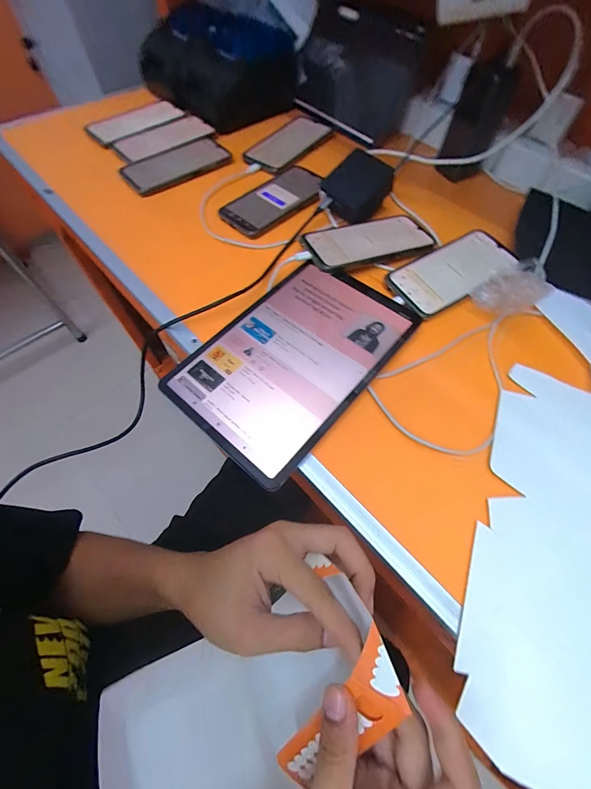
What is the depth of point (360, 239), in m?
0.41
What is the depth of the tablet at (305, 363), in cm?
34.1
